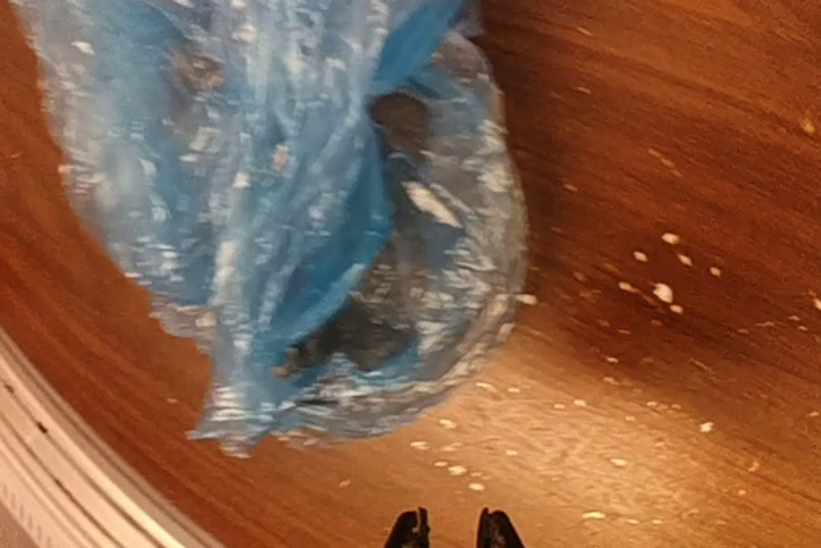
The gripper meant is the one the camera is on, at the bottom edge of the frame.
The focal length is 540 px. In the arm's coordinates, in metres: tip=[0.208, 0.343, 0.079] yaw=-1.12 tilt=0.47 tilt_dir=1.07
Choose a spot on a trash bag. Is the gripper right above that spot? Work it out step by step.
Trash bag: pixel (272, 103)
Going straight down, the gripper lands at: (518, 415)
Error right in the image ≈ -0.030 m
Error up in the image ≈ 0.081 m
Image right, in the arm's axes = (cos(yaw), sin(yaw)) = (cos(-1.12), sin(-1.12)) = (0.436, -0.900)
Image up, in the arm's axes = (-sin(yaw), cos(yaw)) = (0.900, 0.436)
Move = error right * image right + error up * image up = -0.030 * (0.436, -0.900) + 0.081 * (0.900, 0.436) = (0.060, 0.062) m
New position = tip + move = (0.208, 0.343) + (0.060, 0.062) = (0.268, 0.405) m
Distance to move = sqrt(0.060^2 + 0.062^2) = 0.086 m
Lined up (within 0.02 m)? 0.086 >= 0.02, so no
